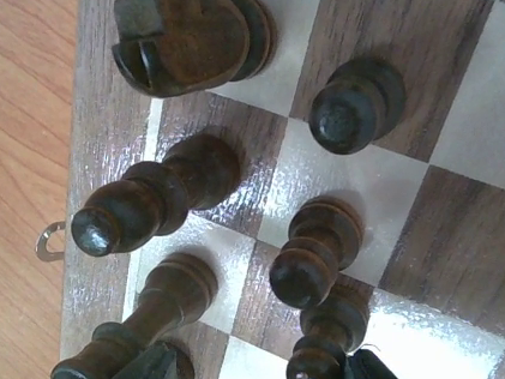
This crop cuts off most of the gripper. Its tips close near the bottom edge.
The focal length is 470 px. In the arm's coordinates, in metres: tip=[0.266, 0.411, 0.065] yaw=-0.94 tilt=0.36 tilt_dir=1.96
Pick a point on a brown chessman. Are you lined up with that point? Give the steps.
Brown chessman: pixel (190, 40)
Going straight down, the gripper lands at: (297, 313)
Error right in the image ≈ -0.009 m
Error up in the image ≈ 0.064 m
Image right, in the arm's axes = (cos(yaw), sin(yaw)) = (cos(-0.94), sin(-0.94)) = (0.590, -0.808)
Image up, in the arm's axes = (-sin(yaw), cos(yaw)) = (0.808, 0.590)
Move = error right * image right + error up * image up = -0.009 * (0.590, -0.808) + 0.064 * (0.808, 0.590) = (0.046, 0.045) m
Goal = tip + move = (0.266, 0.411) + (0.046, 0.045) = (0.312, 0.456) m
Length of the move = sqrt(0.046^2 + 0.045^2) = 0.064 m
Lined up (within 0.02 m)? 0.064 >= 0.02, so no
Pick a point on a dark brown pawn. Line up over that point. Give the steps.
Dark brown pawn: pixel (323, 246)
Going straight down, the gripper lands at: (297, 313)
Error right in the image ≈ 0.009 m
Error up in the image ≈ 0.028 m
Image right, in the arm's axes = (cos(yaw), sin(yaw)) = (cos(-0.94), sin(-0.94)) = (0.590, -0.808)
Image up, in the arm's axes = (-sin(yaw), cos(yaw)) = (0.808, 0.590)
Move = error right * image right + error up * image up = 0.009 * (0.590, -0.808) + 0.028 * (0.808, 0.590) = (0.028, 0.009) m
Goal = tip + move = (0.266, 0.411) + (0.028, 0.009) = (0.294, 0.420) m
Length of the move = sqrt(0.028^2 + 0.009^2) = 0.029 m
Lined up already (within 0.02 m)? 0.029 >= 0.02, so no
